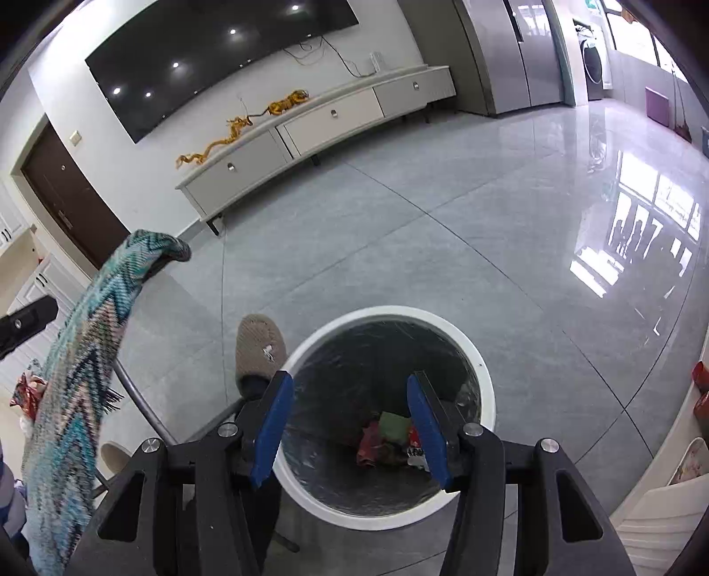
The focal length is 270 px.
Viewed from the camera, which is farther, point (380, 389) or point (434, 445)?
point (380, 389)

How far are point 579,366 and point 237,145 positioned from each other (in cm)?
163.9

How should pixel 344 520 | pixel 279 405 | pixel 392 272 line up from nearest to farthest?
1. pixel 279 405
2. pixel 344 520
3. pixel 392 272

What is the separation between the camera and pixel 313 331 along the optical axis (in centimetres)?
71.4

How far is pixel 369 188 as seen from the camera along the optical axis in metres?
1.089

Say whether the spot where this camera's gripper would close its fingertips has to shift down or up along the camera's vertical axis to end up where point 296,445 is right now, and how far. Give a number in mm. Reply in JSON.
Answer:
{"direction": "down", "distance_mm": 127}

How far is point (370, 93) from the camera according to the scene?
1.196 metres

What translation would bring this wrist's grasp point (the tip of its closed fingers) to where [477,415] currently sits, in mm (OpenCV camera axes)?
(120, 66, 98)

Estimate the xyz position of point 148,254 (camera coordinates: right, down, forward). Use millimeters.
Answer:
(-295, -80, 314)

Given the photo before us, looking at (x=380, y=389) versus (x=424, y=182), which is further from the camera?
(x=424, y=182)

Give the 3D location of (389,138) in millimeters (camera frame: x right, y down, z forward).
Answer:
(239, -1023, 1403)

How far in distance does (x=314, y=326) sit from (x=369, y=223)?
17.03 inches

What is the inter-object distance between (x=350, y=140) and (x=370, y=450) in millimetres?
1749

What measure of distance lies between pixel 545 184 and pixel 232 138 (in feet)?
5.194

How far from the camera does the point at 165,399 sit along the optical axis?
0.783 meters

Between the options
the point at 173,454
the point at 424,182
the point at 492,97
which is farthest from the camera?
the point at 492,97

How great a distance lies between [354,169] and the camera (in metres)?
1.274

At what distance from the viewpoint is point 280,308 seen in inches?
32.39

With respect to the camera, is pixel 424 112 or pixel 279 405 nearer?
pixel 279 405

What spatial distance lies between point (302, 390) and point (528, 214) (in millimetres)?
815

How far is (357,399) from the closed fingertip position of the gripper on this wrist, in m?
0.302

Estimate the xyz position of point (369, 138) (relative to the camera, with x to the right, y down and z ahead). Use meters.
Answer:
(0.128, -1.094, 1.510)

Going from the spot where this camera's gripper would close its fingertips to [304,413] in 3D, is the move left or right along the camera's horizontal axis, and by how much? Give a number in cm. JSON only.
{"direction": "left", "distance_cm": 6.1}

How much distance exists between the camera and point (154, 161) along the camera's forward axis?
1.211m

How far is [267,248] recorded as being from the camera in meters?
1.088

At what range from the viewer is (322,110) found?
1.200 m

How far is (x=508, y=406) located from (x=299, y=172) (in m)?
1.636
